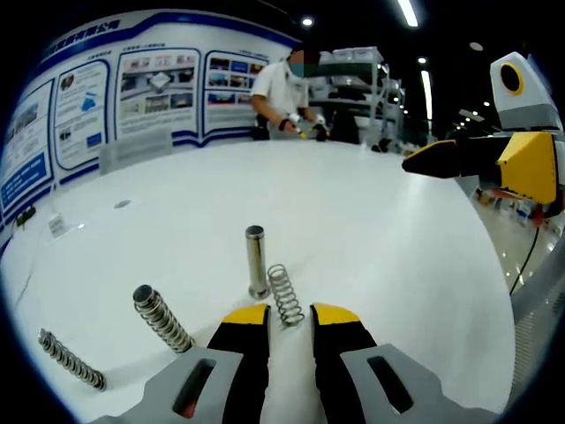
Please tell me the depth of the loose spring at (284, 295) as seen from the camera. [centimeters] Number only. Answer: 13.2
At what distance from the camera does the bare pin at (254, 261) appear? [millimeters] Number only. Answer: 117
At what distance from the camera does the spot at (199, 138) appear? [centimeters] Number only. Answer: 186.7
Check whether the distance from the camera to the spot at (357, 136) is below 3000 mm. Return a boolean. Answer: True
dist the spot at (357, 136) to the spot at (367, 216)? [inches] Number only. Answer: 83.7
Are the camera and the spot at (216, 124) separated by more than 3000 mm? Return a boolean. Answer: False
